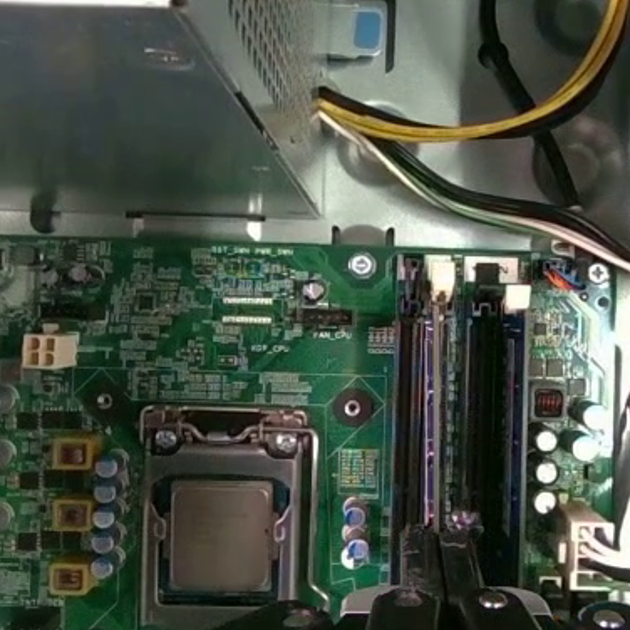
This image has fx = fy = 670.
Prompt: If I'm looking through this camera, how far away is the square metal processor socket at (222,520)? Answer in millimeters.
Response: The camera sees the square metal processor socket at (222,520) at a depth of 195 mm.

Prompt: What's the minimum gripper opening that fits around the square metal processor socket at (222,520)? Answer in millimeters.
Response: To grasp the square metal processor socket at (222,520), the gripper must open about 30 mm.

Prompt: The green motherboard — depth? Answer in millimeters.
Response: The depth of the green motherboard is 200 mm.

